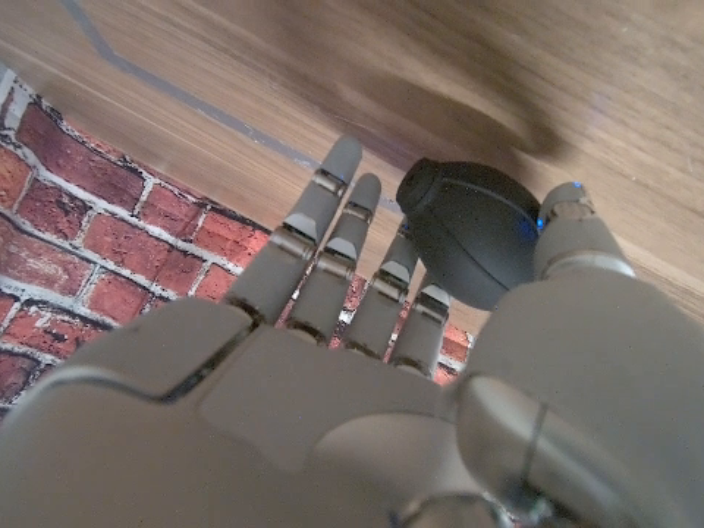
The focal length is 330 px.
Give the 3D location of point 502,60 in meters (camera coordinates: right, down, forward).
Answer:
(0.054, -0.067, 0.114)

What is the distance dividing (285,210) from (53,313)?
38.3 centimetres

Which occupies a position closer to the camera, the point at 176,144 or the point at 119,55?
the point at 119,55

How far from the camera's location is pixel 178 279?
1.681 feet

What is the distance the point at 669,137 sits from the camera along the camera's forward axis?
10.5 cm

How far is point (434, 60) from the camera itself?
0.128 metres

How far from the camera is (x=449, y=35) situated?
0.381ft

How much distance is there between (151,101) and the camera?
0.972ft

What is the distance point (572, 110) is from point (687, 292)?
0.136 metres

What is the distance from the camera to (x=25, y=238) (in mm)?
478

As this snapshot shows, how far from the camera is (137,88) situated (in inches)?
11.31

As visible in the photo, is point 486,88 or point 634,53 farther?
point 486,88

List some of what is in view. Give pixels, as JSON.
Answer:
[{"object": "bulb", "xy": [474, 231]}]

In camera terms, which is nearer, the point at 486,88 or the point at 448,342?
the point at 486,88

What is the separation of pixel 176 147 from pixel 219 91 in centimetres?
17.3

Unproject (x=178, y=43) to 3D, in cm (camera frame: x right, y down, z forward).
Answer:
(-10.0, -11.9, 20.4)

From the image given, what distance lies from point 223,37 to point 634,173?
0.202 meters

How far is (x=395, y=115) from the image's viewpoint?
164mm
